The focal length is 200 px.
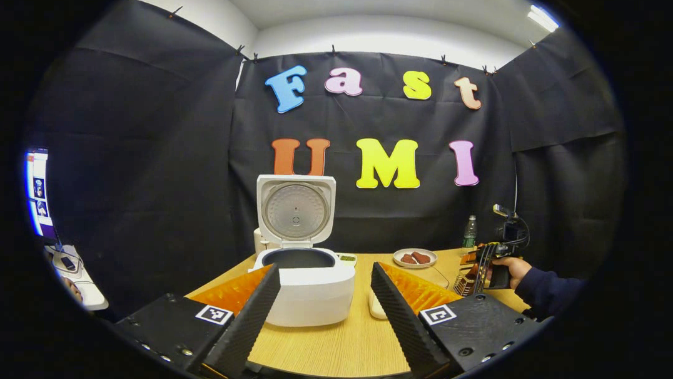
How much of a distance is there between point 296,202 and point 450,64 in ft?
4.308

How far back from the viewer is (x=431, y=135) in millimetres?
932

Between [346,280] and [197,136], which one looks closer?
[346,280]

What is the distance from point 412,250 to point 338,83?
104.2cm

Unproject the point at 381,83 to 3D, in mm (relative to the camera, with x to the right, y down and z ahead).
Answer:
(259, -669, 954)

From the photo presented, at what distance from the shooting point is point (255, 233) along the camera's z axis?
68.7 centimetres

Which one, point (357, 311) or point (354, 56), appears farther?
point (354, 56)

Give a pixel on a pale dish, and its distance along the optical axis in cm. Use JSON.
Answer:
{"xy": [376, 313], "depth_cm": 37.7}

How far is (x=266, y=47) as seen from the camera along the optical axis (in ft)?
3.294

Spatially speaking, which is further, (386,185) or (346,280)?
(386,185)

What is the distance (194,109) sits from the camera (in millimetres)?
695

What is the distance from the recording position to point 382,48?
3.144ft

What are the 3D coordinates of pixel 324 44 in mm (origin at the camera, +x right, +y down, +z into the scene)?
(-72, -1078, 986)

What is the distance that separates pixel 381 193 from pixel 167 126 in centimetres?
106.9

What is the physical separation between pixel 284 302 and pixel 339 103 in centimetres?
100.3

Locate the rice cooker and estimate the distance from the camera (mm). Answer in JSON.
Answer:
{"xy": [309, 285], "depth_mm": 316}

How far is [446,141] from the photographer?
914 mm

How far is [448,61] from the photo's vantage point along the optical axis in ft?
2.938

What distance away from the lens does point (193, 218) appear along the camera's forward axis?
740mm
